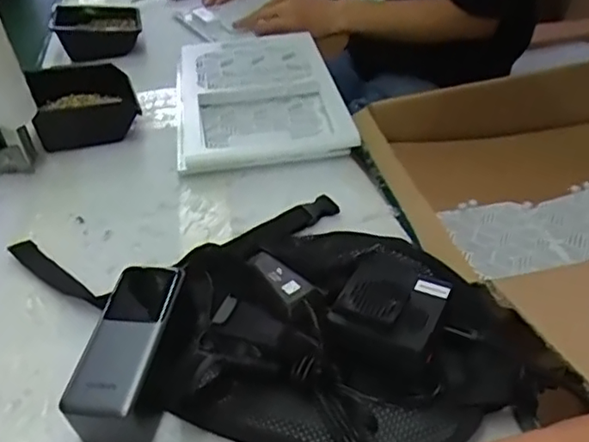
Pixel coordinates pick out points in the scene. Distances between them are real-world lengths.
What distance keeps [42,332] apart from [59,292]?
45mm

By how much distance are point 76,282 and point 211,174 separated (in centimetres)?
20.9

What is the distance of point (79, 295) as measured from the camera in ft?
1.807

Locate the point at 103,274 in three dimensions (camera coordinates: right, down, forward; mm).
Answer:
(-181, 51, 575)

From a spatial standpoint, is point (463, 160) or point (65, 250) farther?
point (463, 160)

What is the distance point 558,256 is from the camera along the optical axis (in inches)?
29.40

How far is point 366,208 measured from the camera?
0.646 metres

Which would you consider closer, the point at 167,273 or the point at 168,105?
the point at 167,273

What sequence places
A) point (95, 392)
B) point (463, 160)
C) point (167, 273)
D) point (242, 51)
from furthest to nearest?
point (463, 160), point (242, 51), point (167, 273), point (95, 392)

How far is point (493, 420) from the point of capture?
0.419 meters

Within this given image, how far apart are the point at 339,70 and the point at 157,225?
3.009 ft

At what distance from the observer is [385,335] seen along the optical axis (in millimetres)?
442

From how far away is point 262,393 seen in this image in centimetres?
43.2

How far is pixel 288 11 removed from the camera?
1.109 meters

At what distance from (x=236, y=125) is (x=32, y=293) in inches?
13.77

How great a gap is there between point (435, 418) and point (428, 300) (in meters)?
0.089

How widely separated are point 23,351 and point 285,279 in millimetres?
230

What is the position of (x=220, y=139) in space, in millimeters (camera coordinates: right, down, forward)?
(-92, -101, 756)

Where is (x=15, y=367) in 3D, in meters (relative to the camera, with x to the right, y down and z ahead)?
(-0.224, 0.118, 0.487)

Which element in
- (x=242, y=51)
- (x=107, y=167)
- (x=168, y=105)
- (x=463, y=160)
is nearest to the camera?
(x=107, y=167)

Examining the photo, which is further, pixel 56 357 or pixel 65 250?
pixel 65 250

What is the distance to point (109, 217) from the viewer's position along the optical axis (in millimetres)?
648

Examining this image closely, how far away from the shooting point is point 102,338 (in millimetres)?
440
